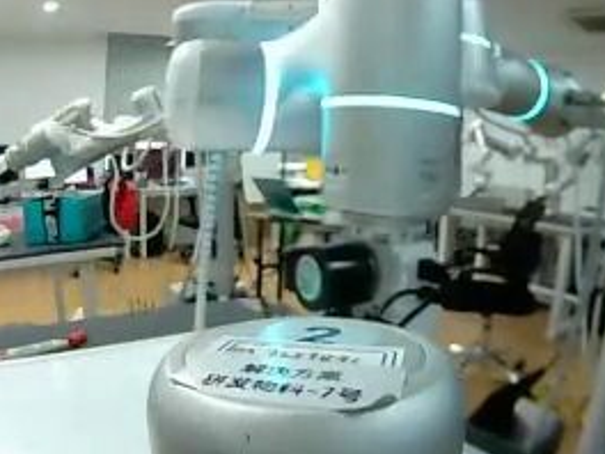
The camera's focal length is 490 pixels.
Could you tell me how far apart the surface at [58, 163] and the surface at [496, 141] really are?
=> 312 centimetres
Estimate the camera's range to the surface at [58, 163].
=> 159 centimetres
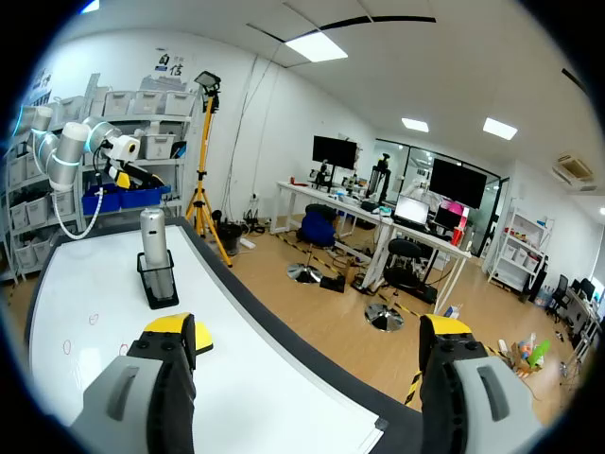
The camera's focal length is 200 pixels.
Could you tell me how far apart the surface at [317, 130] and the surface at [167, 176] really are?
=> 276 centimetres
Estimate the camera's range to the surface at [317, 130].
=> 349 centimetres
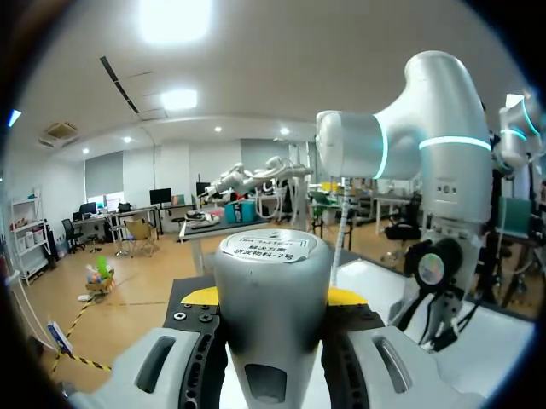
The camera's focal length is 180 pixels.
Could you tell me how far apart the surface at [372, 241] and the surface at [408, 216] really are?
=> 109 centimetres
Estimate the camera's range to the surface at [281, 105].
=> 313 centimetres
